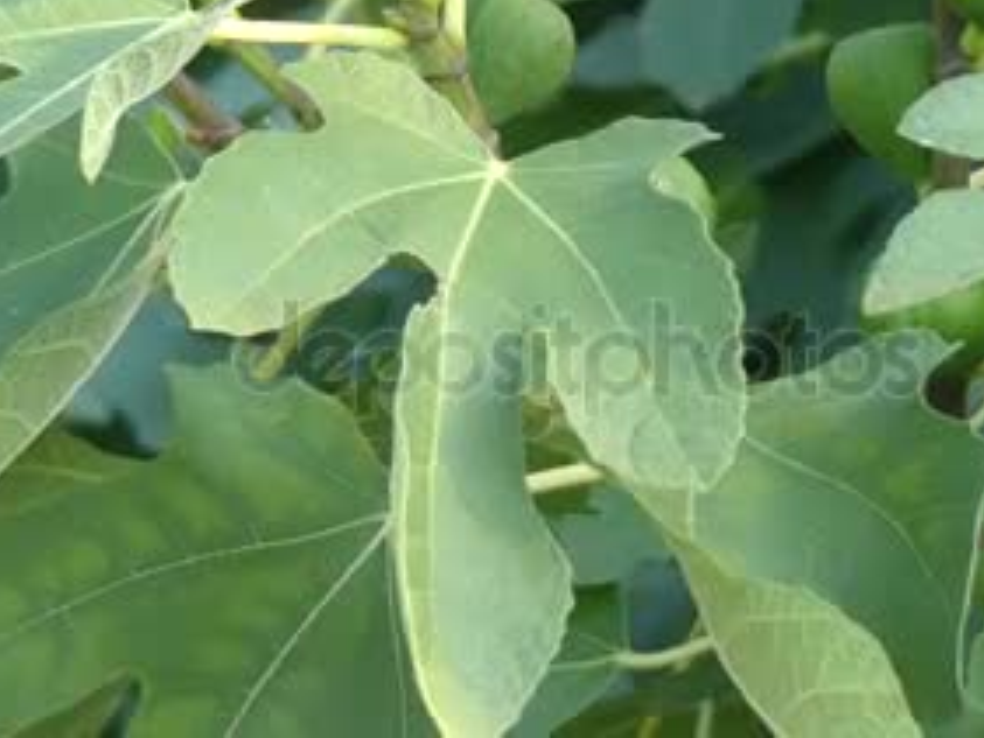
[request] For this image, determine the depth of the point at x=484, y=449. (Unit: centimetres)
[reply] 149
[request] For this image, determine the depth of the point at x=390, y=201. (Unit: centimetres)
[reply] 153
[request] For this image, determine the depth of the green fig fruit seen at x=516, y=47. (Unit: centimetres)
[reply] 165
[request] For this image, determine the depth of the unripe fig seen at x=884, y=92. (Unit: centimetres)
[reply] 168
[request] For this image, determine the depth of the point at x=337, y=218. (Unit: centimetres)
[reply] 152
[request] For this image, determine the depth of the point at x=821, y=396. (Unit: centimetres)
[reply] 160
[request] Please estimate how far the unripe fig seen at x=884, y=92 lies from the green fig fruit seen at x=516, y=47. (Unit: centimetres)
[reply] 12
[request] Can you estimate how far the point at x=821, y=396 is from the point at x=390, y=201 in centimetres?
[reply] 15
